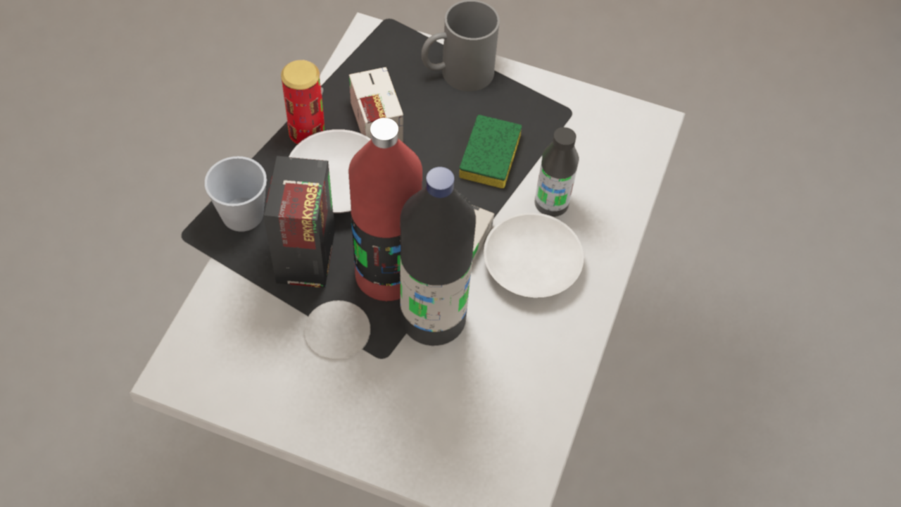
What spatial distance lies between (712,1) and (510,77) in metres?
1.314

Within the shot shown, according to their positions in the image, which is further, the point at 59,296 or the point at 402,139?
the point at 59,296

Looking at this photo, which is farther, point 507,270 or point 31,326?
point 31,326

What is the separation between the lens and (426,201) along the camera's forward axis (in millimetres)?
1204

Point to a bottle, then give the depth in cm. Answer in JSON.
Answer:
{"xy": [381, 208], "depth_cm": 127.5}

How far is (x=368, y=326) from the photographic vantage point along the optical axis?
4.698 ft

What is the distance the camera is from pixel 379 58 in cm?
169.1

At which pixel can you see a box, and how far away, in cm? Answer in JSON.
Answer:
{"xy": [300, 221], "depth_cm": 133.4}

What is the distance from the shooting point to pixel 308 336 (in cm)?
142.1

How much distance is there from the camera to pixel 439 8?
9.004ft

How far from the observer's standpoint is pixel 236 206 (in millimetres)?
1439

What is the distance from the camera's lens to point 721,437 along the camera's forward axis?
7.036 ft

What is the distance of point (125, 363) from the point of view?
85.90 inches

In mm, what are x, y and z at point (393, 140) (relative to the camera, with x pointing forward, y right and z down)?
(1221, -64, -127)

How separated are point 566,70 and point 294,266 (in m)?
1.398

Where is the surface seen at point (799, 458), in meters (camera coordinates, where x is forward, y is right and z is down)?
(2.127, 0.684, 0.401)

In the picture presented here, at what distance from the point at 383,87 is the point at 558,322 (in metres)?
0.430

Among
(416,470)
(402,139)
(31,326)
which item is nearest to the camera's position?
(416,470)

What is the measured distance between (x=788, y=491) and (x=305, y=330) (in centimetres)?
113.0
